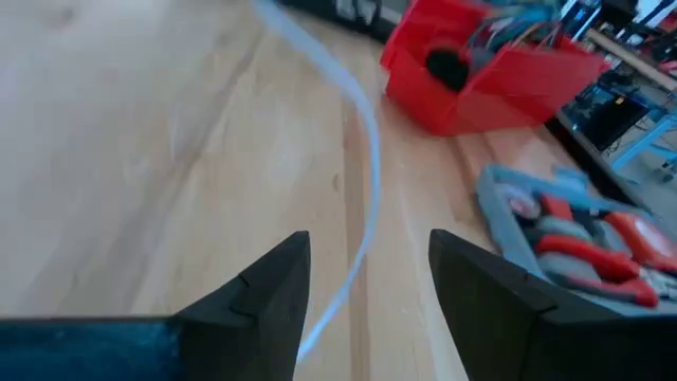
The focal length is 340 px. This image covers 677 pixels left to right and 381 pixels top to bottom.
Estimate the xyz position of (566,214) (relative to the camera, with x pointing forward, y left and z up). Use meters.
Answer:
(0.279, -0.187, -0.020)

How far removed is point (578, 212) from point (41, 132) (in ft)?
1.244

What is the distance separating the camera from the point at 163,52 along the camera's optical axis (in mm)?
263

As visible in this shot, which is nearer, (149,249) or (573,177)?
(149,249)

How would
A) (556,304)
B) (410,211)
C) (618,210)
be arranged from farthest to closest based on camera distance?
(618,210)
(410,211)
(556,304)

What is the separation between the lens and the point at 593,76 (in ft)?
1.383

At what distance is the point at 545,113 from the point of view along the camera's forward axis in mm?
439

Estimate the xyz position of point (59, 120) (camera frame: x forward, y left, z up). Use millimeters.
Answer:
(183, 149, 37)

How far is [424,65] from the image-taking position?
0.314m

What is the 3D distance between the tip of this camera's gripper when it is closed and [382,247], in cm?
9.7

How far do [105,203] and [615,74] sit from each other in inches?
138.03

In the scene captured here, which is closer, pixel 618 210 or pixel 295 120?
pixel 295 120

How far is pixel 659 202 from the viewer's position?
255.0 cm

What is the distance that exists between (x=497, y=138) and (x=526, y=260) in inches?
8.24

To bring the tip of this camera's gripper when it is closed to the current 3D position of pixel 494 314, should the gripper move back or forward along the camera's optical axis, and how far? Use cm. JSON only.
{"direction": "back", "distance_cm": 4.2}

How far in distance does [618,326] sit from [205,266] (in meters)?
0.148

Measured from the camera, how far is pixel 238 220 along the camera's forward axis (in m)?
0.180

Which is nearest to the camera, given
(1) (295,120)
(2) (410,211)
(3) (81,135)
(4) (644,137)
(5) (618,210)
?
(3) (81,135)

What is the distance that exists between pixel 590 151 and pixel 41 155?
51.2cm

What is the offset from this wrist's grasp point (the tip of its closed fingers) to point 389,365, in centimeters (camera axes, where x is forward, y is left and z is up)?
(4.5, -1.3, -6.0)

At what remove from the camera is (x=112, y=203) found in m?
0.161

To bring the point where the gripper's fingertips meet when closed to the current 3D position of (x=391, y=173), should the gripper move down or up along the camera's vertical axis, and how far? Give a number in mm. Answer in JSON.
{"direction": "up", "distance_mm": 31}

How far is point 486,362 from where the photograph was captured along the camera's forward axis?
71mm

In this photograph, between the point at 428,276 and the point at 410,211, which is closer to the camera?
the point at 428,276

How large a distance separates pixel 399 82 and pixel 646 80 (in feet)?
10.056

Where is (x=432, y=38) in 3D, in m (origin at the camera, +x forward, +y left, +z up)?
(0.340, -0.094, 0.150)

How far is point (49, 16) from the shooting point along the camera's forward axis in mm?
244
